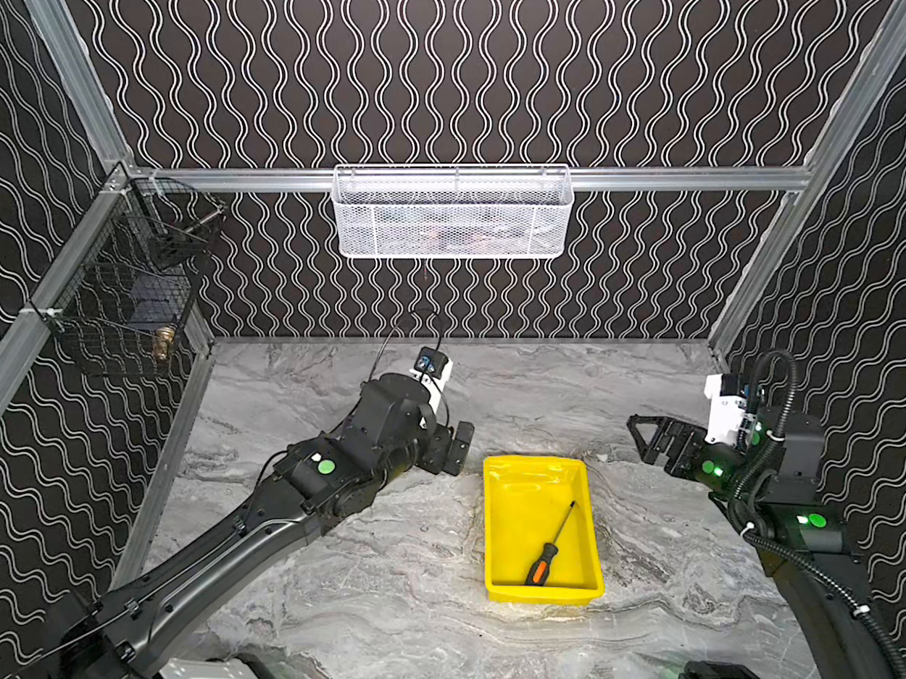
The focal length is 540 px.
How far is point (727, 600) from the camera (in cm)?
86.8
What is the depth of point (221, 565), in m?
0.45
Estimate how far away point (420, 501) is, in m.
0.98
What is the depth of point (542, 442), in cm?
106.0
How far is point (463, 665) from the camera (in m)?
0.81
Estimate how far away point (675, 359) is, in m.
1.20
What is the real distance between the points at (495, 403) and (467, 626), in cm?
45.4
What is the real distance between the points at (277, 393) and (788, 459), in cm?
90.5
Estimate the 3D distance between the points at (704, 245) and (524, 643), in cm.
82.8
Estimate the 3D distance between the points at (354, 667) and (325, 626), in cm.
7.8
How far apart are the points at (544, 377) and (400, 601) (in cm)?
55.9
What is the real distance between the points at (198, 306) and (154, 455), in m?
0.34
